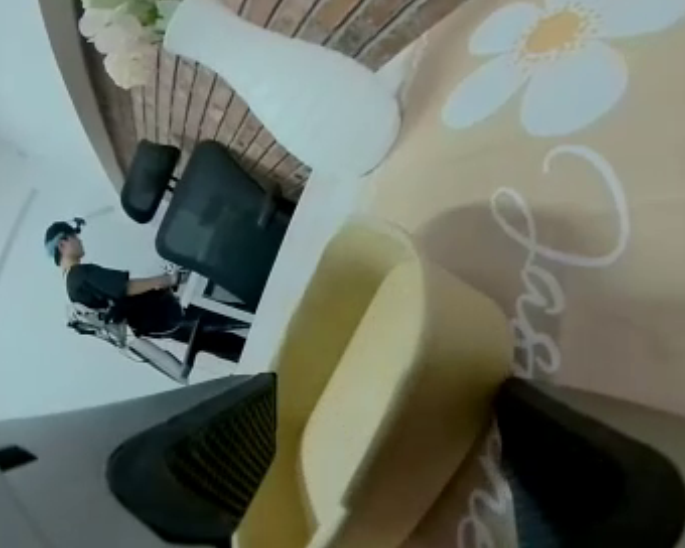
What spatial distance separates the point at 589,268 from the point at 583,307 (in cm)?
1.5

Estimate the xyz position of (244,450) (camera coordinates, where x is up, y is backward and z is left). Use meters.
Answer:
(-0.048, -0.078, 0.027)

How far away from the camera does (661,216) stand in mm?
70

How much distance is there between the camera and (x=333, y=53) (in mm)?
208

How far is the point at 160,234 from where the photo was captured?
119.1cm

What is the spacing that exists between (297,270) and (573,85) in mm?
286

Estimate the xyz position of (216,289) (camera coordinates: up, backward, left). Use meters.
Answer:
(-0.095, -1.711, 0.716)

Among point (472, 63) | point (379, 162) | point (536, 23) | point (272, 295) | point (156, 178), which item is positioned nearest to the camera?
point (536, 23)

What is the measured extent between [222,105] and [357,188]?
2.556 feet

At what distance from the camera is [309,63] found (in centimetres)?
20.4

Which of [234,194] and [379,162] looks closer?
[379,162]

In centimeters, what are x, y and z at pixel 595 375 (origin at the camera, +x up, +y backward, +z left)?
(-3.7, -8.0, -8.2)

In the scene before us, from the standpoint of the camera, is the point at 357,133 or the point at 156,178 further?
the point at 156,178

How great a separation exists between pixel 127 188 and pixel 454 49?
4.321 ft

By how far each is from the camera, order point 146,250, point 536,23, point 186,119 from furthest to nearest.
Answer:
point 146,250
point 186,119
point 536,23

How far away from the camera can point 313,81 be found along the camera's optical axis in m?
0.210

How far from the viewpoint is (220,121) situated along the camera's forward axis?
90.7cm

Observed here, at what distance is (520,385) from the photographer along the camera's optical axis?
7.9 cm

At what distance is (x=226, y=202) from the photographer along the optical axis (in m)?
1.110

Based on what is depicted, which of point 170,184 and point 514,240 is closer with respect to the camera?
point 514,240

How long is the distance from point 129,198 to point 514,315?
140.2 centimetres

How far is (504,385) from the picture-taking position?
0.293 feet

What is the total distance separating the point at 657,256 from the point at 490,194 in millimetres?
86
